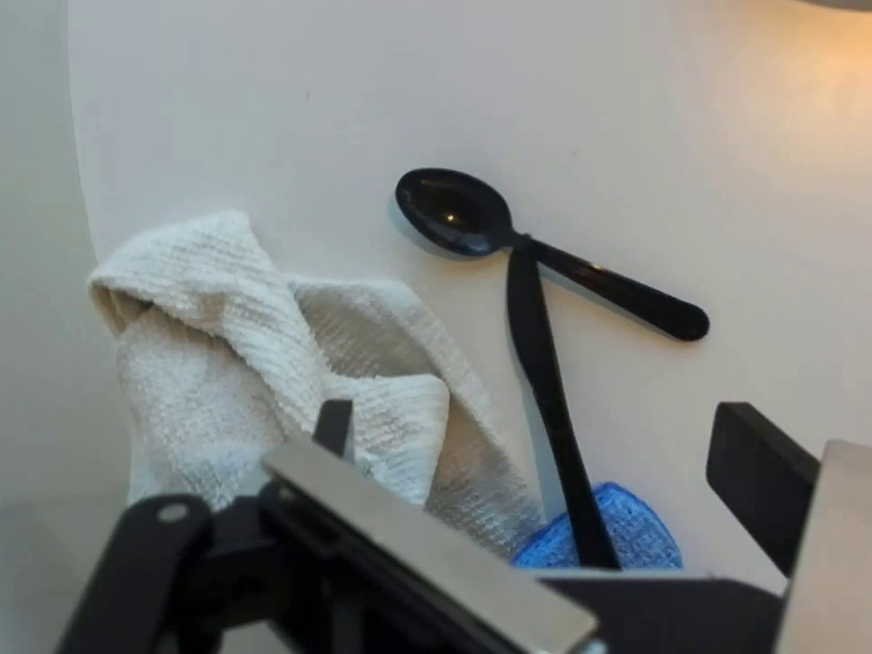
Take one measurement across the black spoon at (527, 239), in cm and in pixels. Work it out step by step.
Physical span ≈ 15.4 cm
Edge pixels: (396, 187), (702, 310)
Span in the image = √((702 − 396)² + (310 − 187)²) = 330 px
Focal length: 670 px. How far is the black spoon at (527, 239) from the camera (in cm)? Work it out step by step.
Depth = focal length × physical span / span in the image = 670 × 15.4 / 330 = 31.3 cm
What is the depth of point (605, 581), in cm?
9.2
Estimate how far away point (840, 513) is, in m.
0.101
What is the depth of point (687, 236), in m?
0.304
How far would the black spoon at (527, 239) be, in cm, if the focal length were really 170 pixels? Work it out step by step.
Depth = focal length × physical span / span in the image = 170 × 15.4 / 330 = 7.9 cm
